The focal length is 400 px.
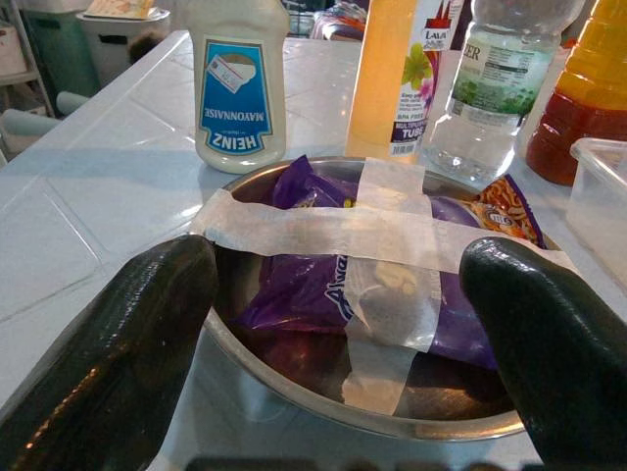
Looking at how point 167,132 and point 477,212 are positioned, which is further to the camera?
point 167,132

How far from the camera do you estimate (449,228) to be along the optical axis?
0.577ft

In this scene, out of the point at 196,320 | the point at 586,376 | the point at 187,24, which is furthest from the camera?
the point at 187,24

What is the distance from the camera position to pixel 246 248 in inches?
6.36

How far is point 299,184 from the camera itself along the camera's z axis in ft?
0.674

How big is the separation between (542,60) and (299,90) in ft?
0.890

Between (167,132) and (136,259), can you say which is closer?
(136,259)

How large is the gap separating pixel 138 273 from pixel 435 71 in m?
0.215

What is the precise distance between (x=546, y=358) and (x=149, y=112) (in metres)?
0.372

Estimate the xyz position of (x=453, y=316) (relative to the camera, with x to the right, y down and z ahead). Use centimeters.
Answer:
(5.0, 3.0, 14.7)

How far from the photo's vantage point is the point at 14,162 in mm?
269

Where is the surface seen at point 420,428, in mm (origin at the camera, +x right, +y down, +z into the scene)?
(27, 51, 106)

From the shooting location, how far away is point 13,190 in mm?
240

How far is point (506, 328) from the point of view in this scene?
0.272 ft

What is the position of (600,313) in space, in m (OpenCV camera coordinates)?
(0.046, 0.013, 0.065)

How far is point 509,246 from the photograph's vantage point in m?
0.090

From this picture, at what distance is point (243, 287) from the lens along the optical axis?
0.166 m

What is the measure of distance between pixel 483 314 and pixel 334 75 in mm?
483

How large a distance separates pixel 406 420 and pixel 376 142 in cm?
18.7

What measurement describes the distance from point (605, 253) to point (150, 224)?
0.266m

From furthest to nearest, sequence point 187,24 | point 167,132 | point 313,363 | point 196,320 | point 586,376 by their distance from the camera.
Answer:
point 167,132
point 187,24
point 313,363
point 196,320
point 586,376

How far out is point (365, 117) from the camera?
25.7 centimetres

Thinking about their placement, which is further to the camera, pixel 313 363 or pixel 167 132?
pixel 167 132
